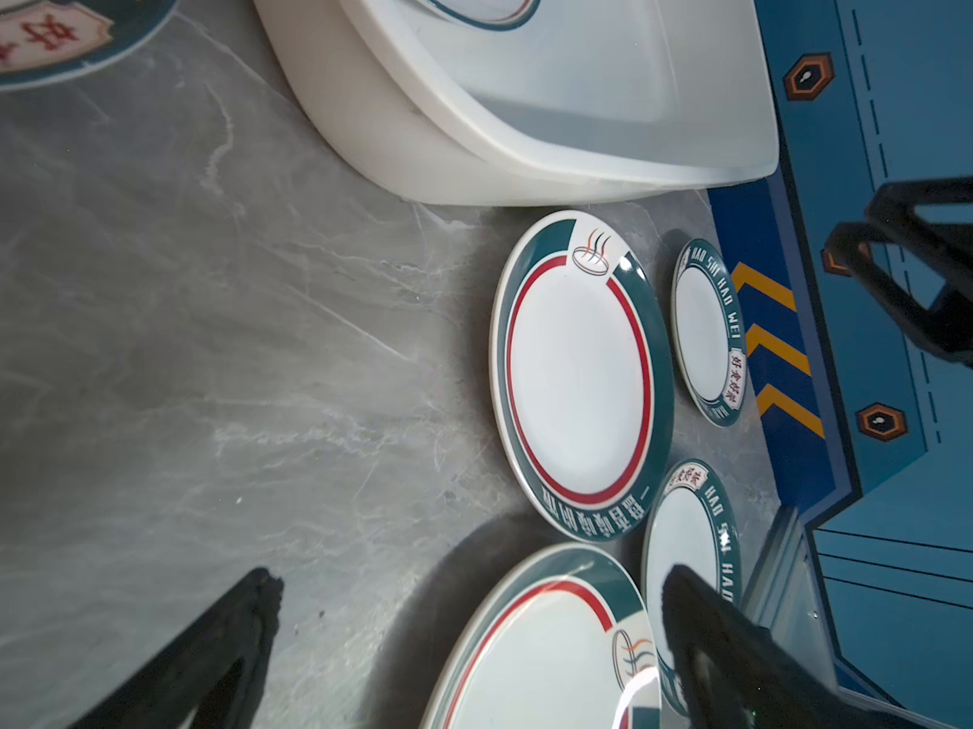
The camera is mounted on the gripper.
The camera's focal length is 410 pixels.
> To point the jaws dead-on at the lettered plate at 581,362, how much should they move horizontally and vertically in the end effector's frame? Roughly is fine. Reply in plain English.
To line the gripper up with the lettered plate at 581,362 in its own frame, it should move 3 inches right and 2 inches down.
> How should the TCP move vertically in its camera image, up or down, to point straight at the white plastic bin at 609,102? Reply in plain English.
It has to go up to point at the white plastic bin.
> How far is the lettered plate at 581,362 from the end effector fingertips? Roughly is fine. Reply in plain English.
About 9 inches.
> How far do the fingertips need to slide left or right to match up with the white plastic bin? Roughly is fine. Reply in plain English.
About 5 inches right, I think.
